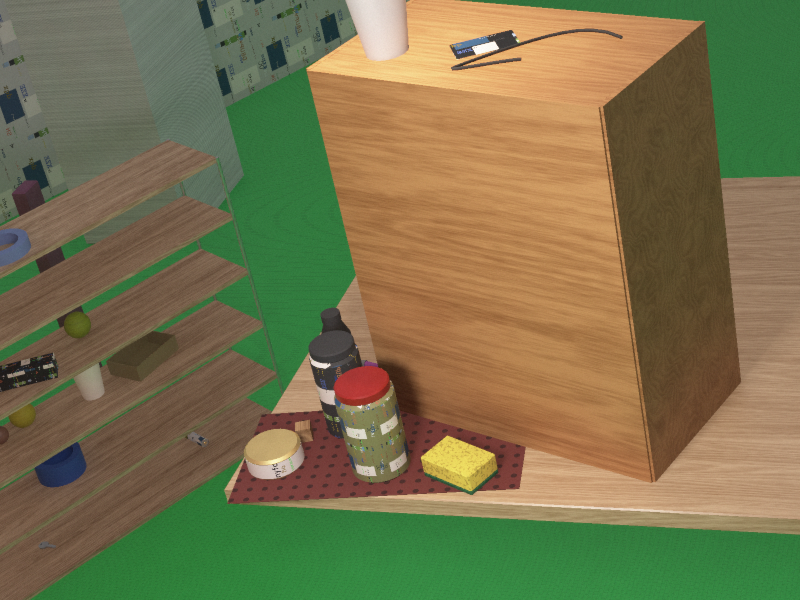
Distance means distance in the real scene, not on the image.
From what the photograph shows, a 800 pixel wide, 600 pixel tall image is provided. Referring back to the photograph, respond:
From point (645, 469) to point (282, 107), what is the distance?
3387 millimetres

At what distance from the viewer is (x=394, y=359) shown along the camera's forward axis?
7.588 feet

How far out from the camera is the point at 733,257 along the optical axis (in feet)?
8.395

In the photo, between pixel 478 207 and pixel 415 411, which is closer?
pixel 478 207

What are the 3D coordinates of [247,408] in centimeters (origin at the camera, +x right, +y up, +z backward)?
(-36.3, -25.8, -375.5)

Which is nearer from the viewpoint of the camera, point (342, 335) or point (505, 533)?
point (342, 335)

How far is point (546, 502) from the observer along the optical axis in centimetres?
212.0

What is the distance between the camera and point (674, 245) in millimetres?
2030

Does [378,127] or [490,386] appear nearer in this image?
[378,127]

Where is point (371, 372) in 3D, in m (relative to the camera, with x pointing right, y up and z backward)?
(-0.040, -0.101, -2.196)

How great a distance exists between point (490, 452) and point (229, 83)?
134.04 inches

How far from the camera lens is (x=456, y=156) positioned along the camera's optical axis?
6.609ft

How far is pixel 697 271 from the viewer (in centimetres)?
209.4

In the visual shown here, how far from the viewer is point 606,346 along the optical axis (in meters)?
2.028

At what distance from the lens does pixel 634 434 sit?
2082 mm

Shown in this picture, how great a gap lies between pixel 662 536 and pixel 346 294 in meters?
0.869

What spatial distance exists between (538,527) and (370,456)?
1077 mm
